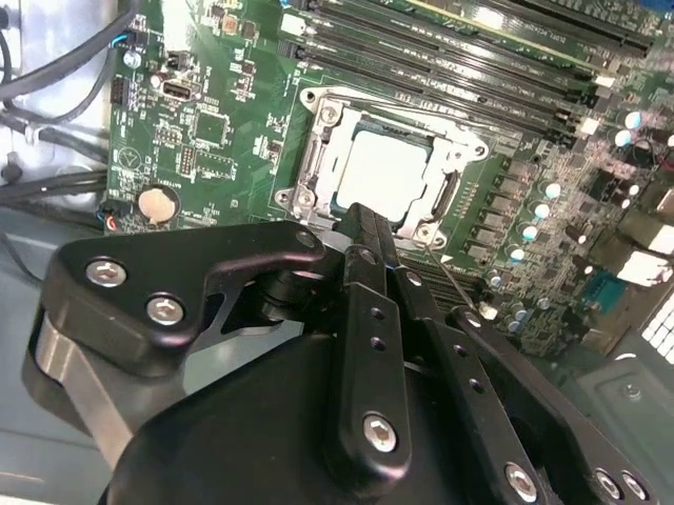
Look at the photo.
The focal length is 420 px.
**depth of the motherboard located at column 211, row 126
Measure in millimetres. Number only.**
220

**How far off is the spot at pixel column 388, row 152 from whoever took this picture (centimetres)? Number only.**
21.8

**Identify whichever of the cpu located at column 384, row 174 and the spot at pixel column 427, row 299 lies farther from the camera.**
cpu located at column 384, row 174

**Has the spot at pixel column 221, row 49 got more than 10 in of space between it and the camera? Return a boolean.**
False

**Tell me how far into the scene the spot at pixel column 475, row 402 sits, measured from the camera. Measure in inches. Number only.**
3.1

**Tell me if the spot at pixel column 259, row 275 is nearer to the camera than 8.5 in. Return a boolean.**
True

